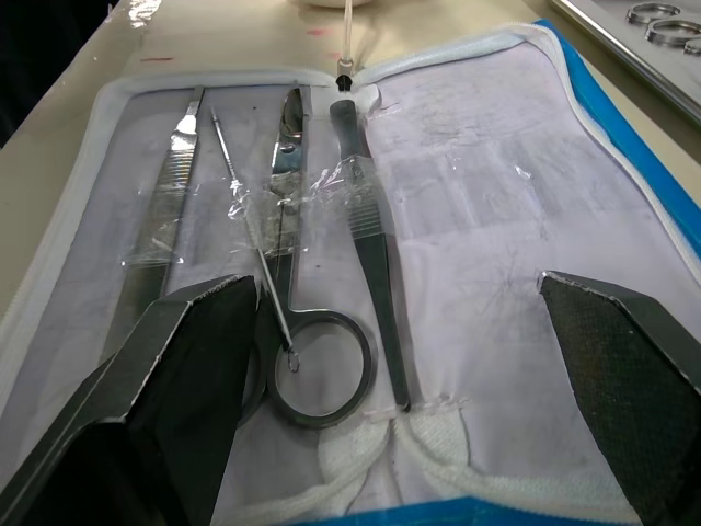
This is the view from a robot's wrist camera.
the point at (349, 158) vs the instruments at (374, 254) closest: the instruments at (374, 254)
the point at (127, 326) vs the point at (271, 104) closest: the point at (127, 326)
3D dist the point at (354, 327) to the instruments at (374, 254): 0.021 meters
the point at (85, 295) range from camera: 0.106 meters
the point at (462, 419) depth: 0.088 meters
